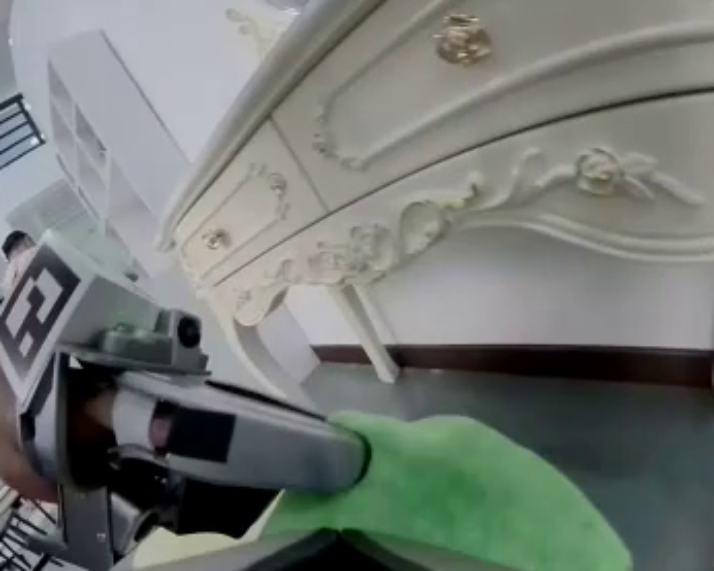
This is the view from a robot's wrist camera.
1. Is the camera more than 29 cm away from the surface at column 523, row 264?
Yes.
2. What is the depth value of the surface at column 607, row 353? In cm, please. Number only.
61.8
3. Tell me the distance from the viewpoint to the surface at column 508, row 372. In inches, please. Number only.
32.4
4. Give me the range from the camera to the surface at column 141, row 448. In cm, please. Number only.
10.1
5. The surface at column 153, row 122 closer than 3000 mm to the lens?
Yes.
